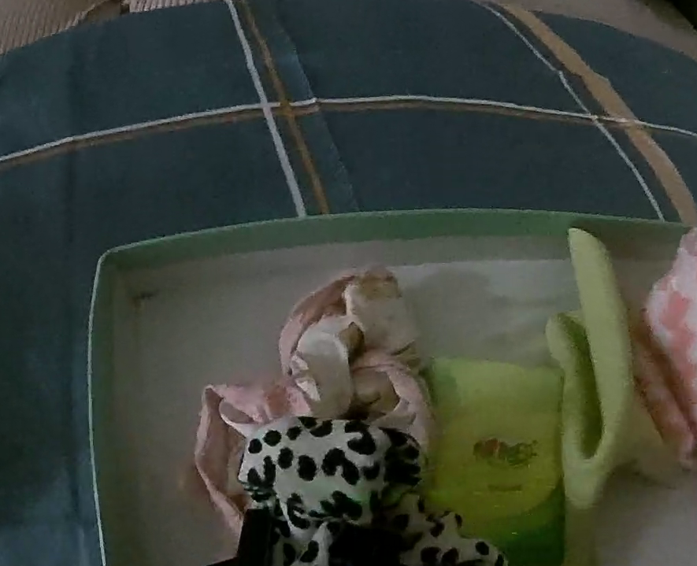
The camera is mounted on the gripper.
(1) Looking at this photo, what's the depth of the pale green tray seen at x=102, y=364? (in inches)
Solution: 5.1 in from the camera.
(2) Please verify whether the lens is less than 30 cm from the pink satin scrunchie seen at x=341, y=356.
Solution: yep
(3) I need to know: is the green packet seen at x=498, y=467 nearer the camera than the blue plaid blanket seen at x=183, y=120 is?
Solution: yep
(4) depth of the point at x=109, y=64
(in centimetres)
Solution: The camera is 24.3 cm from the point at x=109, y=64.
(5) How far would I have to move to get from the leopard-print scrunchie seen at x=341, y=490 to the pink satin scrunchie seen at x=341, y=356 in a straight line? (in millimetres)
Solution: Roughly 49 mm in a straight line.
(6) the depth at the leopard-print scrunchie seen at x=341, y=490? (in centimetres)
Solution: 9.4 cm from the camera.
